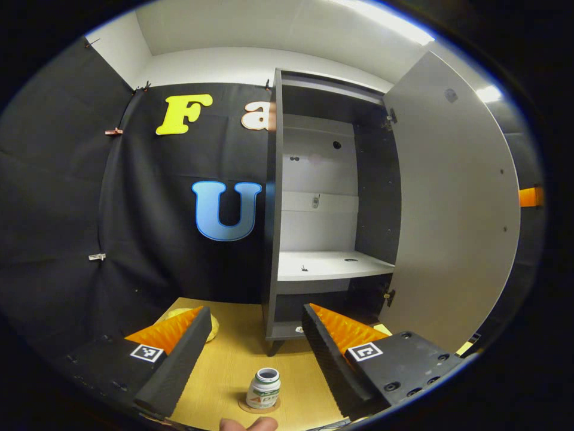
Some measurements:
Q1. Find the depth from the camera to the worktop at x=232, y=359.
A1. 363 mm

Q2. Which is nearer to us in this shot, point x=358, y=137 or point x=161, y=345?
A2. point x=161, y=345

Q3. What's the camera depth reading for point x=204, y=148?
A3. 738 mm

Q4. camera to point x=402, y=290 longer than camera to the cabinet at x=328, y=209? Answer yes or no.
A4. no

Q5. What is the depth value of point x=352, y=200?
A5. 708 mm

